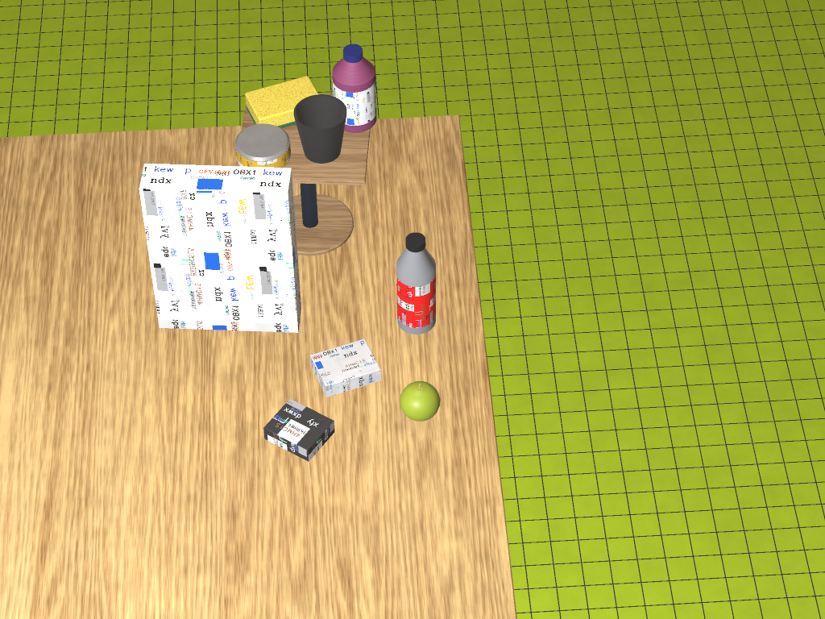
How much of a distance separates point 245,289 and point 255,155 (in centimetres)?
20.6

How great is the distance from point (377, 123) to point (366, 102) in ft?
1.143

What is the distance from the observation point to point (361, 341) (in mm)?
3221

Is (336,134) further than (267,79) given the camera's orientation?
No

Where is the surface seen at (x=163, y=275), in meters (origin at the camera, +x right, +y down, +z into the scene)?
(-0.379, -0.052, 3.192)

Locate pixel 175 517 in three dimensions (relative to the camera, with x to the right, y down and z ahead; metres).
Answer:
(-0.342, 0.299, 3.028)

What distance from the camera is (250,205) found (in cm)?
307.3

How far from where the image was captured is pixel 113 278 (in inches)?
132.08

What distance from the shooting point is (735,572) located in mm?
3713

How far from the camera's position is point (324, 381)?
3166mm

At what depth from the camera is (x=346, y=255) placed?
3384mm

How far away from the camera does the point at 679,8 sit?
478.6cm

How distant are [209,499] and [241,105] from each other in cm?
168.7

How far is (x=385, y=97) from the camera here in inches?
180.56

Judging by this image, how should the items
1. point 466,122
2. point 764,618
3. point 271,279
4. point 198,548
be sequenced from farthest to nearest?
1. point 466,122
2. point 764,618
3. point 271,279
4. point 198,548

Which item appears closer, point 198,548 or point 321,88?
point 198,548

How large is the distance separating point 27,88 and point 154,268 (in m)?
1.567
